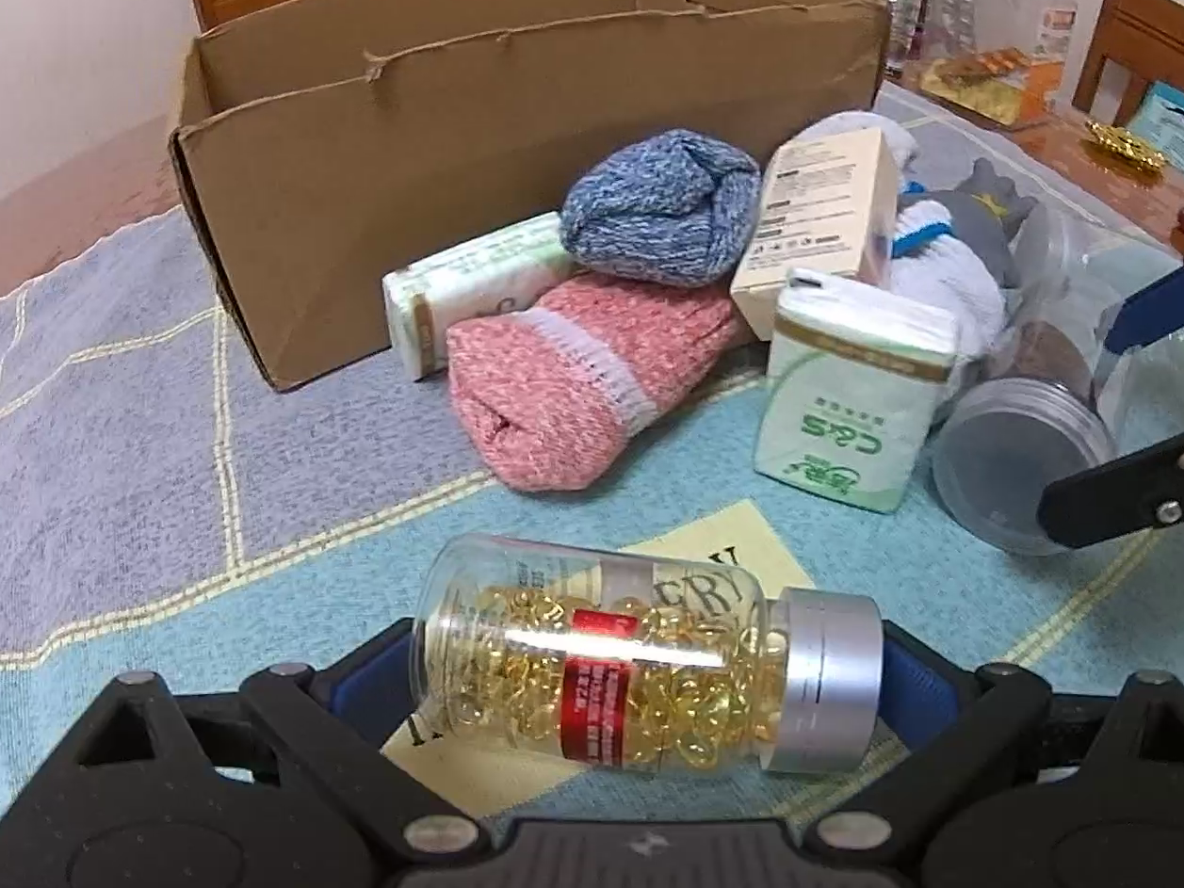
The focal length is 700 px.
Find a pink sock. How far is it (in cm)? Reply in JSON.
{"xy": [553, 386], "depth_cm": 18.6}
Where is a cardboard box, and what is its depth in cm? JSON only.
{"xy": [364, 127], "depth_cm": 17.9}
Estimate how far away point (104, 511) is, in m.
0.192
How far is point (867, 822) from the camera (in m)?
0.061
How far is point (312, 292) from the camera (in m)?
0.210
